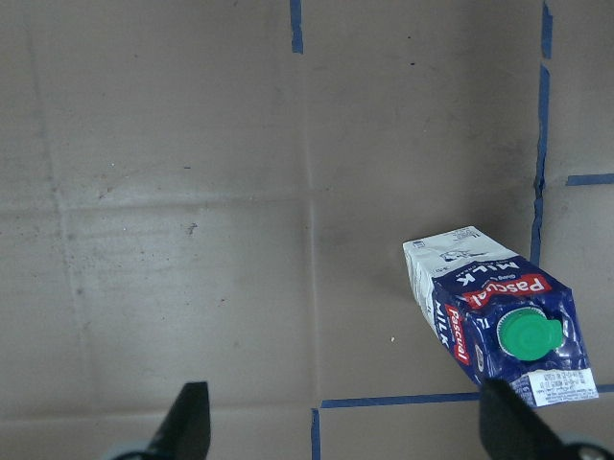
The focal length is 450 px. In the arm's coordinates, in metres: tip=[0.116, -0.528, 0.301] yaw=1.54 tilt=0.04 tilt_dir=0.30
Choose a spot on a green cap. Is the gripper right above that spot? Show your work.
Green cap: at (528, 335)
Spot straight below the gripper: (317, 243)
Offset right in the image ≈ 0.125 m
Offset up in the image ≈ -0.028 m
Image right, in the arm's axes = (cos(yaw), sin(yaw)) = (cos(1.54), sin(1.54)) = (0.031, 1.000)
Image up, in the arm's axes = (-sin(yaw), cos(yaw)) = (-1.000, 0.031)
Move = offset right × image right + offset up × image up = 0.125 × (0.031, 1.000) + (-0.028) × (-1.000, 0.031) = (0.032, 0.124) m
New position = tip + move = (0.116, -0.528) + (0.032, 0.124) = (0.148, -0.404) m
Distance to move = √(0.032² + 0.124²) = 0.128 m
Lined up (within 0.02 m)? 0.128 ≥ 0.02, so no
